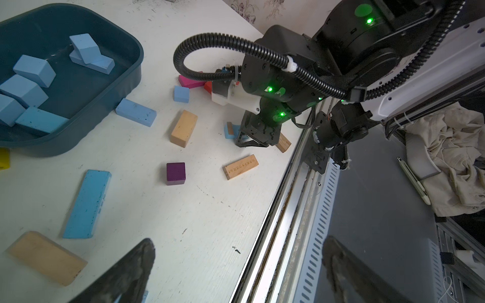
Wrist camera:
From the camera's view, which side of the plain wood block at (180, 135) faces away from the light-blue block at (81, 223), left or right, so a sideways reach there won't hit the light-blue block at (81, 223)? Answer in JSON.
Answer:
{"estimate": "right"}
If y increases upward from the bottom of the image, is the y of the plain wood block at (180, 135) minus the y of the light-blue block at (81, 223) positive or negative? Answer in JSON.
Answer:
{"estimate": "positive"}
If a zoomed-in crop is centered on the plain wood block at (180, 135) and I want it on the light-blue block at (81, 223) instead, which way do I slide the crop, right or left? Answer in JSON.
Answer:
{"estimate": "left"}
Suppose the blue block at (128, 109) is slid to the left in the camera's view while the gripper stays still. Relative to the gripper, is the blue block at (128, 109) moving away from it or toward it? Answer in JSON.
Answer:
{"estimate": "away from it"}
